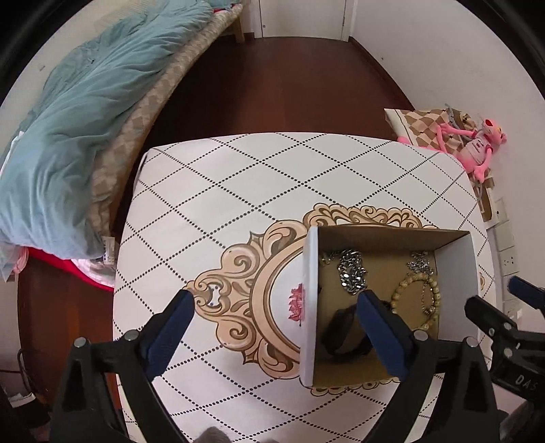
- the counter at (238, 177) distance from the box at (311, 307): 0.184 meters
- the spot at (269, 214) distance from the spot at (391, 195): 0.161 meters
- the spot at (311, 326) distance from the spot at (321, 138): 0.249 meters
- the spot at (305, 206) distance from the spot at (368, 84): 1.377 meters
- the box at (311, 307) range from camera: 0.133 meters
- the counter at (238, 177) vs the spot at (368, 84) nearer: the counter at (238, 177)
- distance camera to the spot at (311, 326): 0.130 meters
